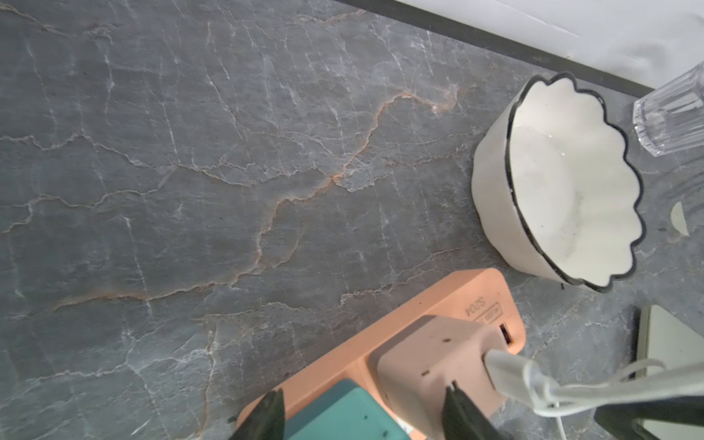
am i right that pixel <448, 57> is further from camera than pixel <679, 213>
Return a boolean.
False
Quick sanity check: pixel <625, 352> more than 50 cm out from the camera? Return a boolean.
False
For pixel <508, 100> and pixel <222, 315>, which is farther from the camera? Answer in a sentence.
Pixel <508, 100>, it's more distant.
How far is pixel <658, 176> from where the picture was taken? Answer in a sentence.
That's 32.3 cm.
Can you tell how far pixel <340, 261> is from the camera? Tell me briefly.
Somewhere near 17.0 cm.
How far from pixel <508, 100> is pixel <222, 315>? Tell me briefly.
roughly 26.2 cm
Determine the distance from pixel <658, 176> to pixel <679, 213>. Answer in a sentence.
That's roughly 4.8 cm.
